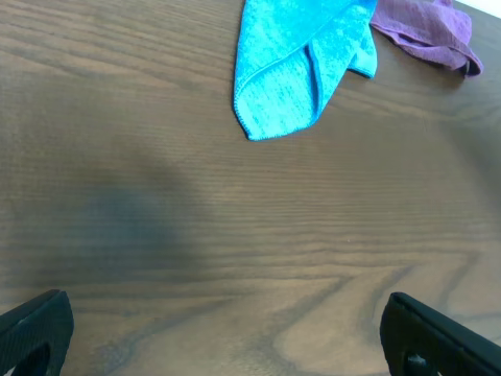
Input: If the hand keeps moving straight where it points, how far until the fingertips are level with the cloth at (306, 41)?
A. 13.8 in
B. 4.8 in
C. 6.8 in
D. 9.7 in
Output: A.
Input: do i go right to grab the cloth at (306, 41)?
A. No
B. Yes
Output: B.
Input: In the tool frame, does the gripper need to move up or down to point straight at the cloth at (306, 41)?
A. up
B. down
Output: A.
